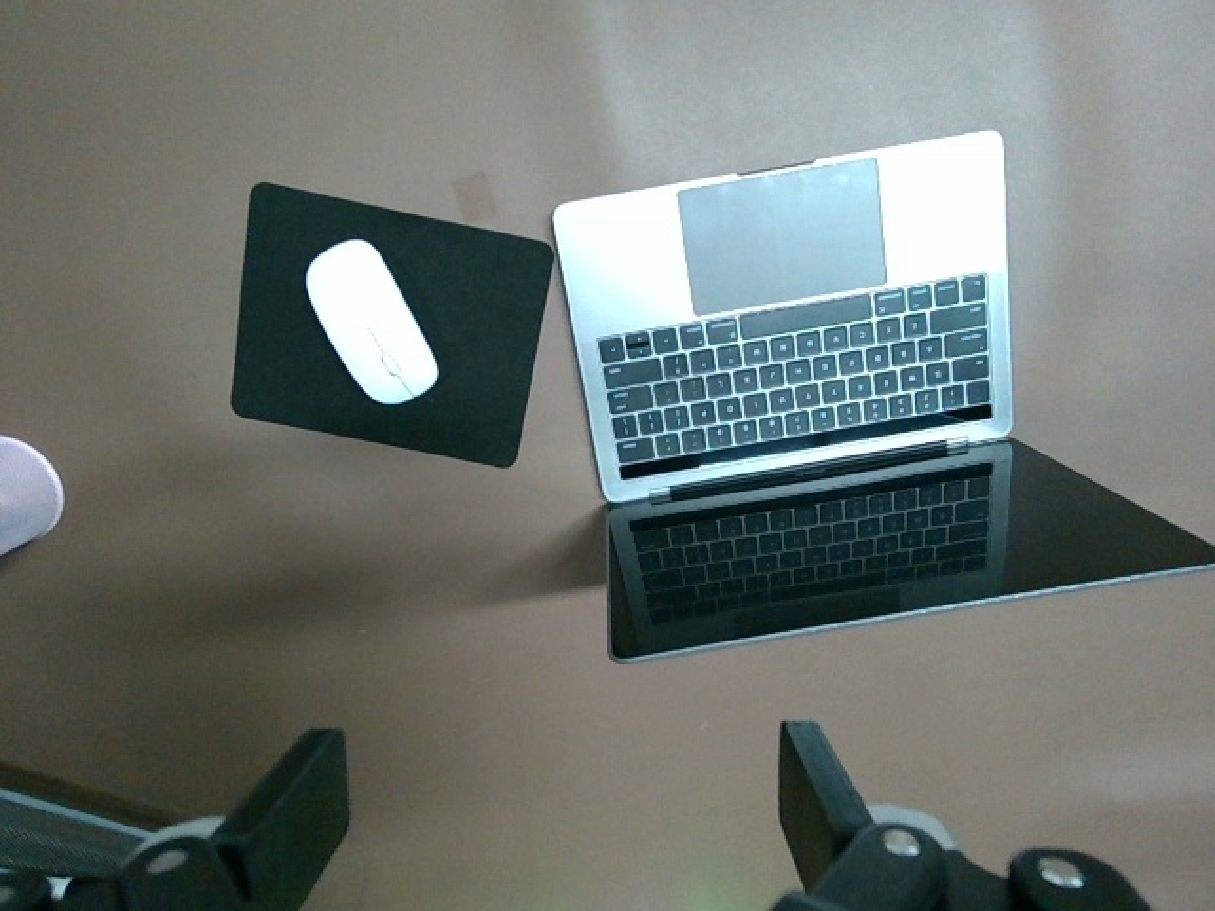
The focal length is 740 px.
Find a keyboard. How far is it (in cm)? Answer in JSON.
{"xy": [703, 390], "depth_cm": 51.9}
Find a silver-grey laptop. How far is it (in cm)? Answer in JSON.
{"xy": [786, 321], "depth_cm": 50.9}
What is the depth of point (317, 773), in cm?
13.7
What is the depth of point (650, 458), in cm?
53.1
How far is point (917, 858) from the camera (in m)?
0.10
